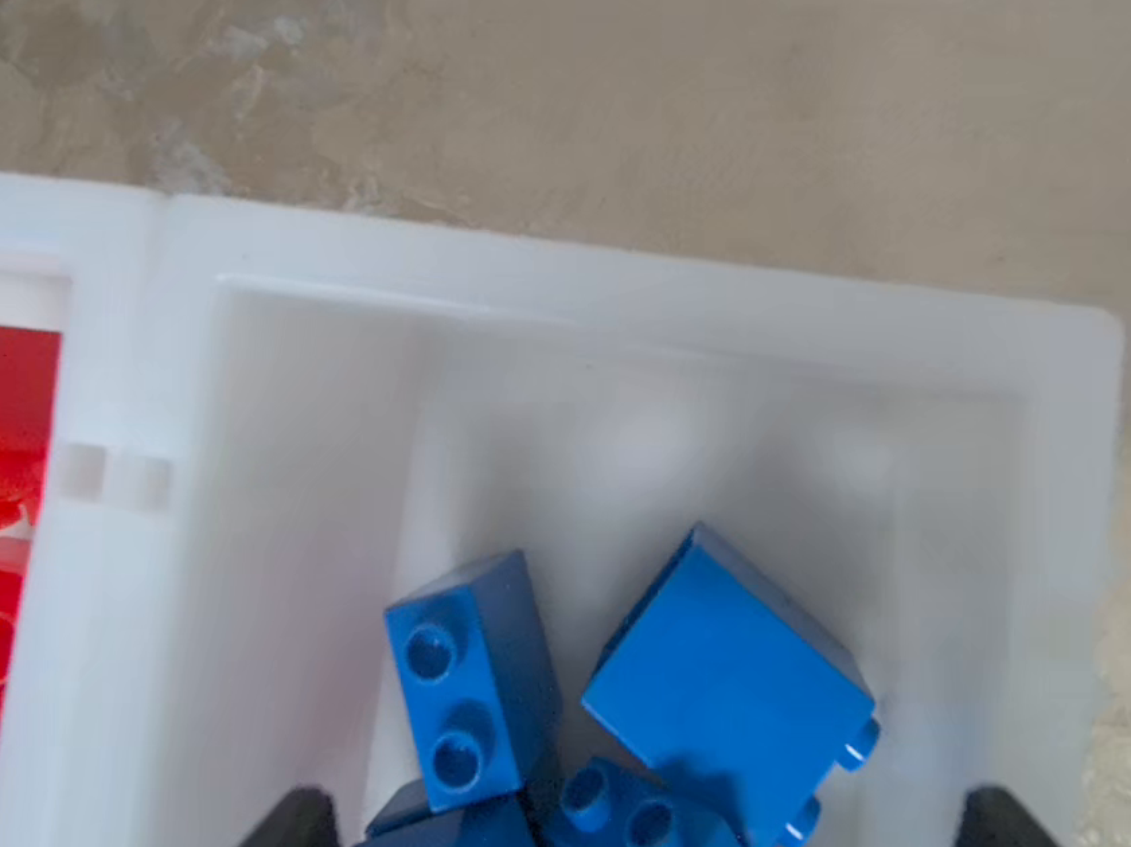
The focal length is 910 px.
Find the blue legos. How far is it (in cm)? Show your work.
Location: (712, 703)
Opposite edges: (633, 609), (826, 777)
Size in the image = sqrt((826 - 633)^2 + (777 - 609)^2) = 256 px
Real size: about 4.0 cm
Distance = focal length * real size / size in the image = 910 * 4.0 / 256 = 14.2 cm
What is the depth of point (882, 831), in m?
0.160
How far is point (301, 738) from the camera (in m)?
0.152
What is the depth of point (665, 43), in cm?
19.4
